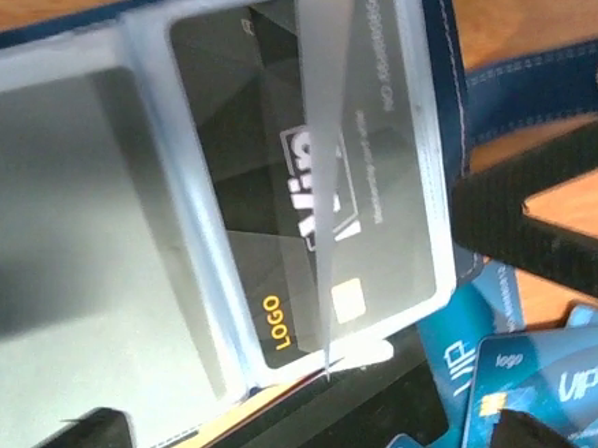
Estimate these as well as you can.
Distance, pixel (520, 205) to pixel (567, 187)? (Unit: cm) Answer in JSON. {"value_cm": 9}
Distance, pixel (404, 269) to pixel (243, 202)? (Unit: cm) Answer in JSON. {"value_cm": 5}
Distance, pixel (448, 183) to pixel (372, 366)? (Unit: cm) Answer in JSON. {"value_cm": 6}
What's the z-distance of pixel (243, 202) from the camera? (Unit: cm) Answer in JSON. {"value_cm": 12}
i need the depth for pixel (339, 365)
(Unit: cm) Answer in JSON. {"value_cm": 16}
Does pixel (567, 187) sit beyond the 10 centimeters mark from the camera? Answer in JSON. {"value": true}
